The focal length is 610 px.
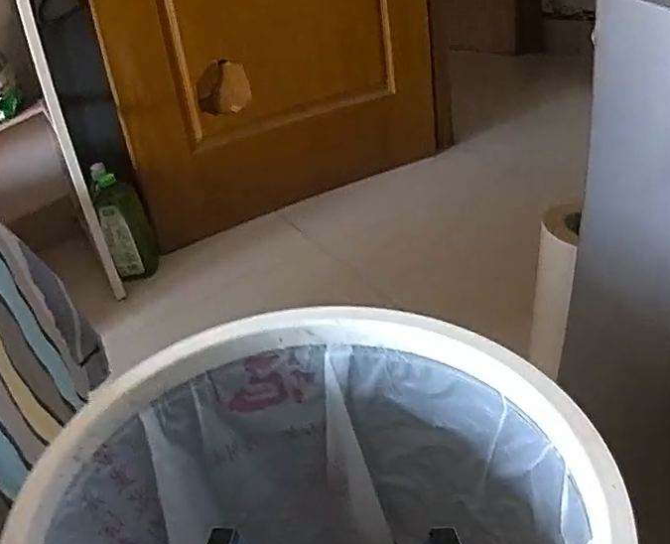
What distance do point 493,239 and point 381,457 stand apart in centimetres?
100.1

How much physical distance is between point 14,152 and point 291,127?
62.9 centimetres

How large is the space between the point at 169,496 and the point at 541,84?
7.407 feet

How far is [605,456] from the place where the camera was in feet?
0.66

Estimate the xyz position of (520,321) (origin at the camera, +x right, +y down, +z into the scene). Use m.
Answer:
(0.321, 0.078, 1.027)

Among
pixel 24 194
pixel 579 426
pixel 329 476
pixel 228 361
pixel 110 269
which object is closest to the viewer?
pixel 579 426

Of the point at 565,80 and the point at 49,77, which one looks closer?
the point at 49,77

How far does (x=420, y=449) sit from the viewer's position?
0.30 metres

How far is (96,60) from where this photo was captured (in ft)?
3.75

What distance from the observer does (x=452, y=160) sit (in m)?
1.60

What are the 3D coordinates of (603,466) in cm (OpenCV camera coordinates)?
(9.8, 6.7, 19.9)

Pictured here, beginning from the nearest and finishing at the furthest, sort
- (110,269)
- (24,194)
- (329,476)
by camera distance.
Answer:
(329,476) → (110,269) → (24,194)

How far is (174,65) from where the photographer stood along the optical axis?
1166 mm

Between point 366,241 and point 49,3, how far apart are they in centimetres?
92.2

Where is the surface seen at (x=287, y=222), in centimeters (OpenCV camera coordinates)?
(-10.6, -11.2, 138.2)

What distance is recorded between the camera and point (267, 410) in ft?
1.00

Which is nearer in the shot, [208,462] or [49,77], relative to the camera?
[208,462]

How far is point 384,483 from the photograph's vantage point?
322mm

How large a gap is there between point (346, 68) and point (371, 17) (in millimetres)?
140

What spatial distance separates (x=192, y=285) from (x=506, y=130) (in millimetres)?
1074

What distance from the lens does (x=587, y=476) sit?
0.20m

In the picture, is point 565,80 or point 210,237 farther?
point 565,80

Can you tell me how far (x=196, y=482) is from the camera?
29.2cm
